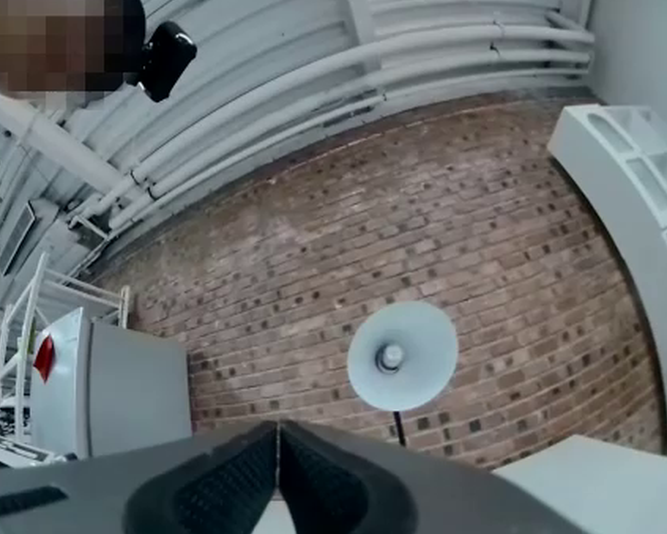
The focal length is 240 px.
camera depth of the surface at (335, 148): 1.40 m
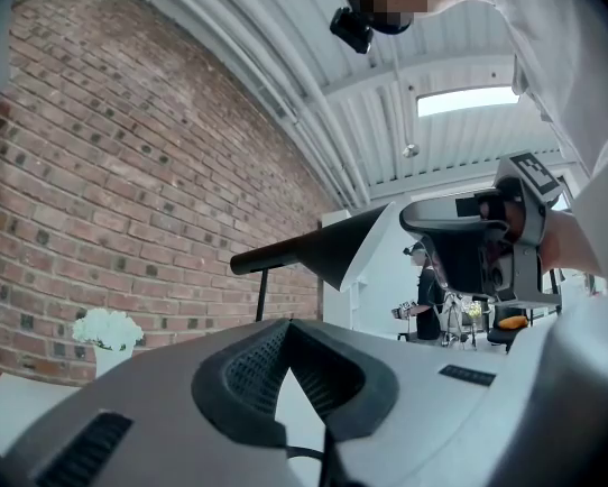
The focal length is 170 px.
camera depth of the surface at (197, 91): 0.60 m
